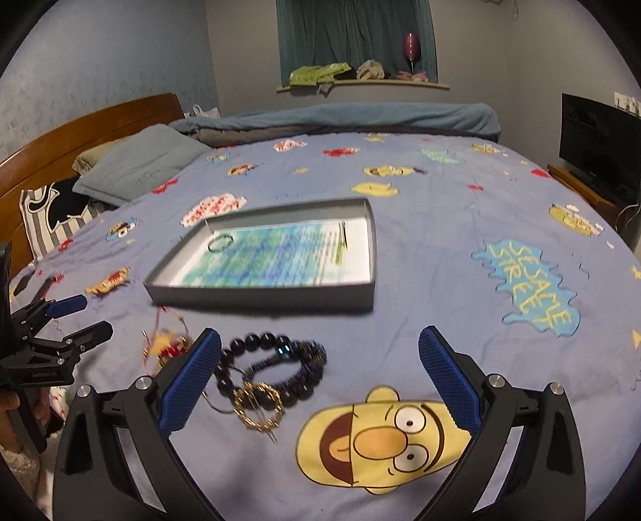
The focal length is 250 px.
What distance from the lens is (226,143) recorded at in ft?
3.840

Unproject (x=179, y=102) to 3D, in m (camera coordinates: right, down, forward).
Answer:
(-1.094, -1.271, 1.417)

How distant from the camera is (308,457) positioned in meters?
0.134

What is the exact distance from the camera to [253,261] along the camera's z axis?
33.1cm

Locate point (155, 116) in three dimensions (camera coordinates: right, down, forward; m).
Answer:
(-1.130, -1.024, 1.212)

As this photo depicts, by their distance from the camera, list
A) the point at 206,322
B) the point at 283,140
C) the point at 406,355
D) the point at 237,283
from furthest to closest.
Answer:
1. the point at 283,140
2. the point at 237,283
3. the point at 206,322
4. the point at 406,355

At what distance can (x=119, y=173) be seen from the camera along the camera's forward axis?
723 mm

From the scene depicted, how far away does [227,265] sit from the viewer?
1.101ft

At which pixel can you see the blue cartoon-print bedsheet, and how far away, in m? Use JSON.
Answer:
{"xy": [421, 241], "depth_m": 0.308}

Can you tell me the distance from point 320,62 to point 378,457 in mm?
3052

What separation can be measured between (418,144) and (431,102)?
154.7cm

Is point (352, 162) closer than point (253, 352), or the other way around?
point (253, 352)

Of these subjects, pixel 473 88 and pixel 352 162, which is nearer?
pixel 352 162

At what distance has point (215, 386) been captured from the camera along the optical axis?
0.618 feet

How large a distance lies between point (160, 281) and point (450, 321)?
1.204ft

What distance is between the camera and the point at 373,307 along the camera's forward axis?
0.762 ft

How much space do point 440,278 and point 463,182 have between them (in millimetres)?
359

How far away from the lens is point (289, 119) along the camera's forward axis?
3.605 ft

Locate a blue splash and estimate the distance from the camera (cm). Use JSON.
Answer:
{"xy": [529, 285], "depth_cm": 21.1}
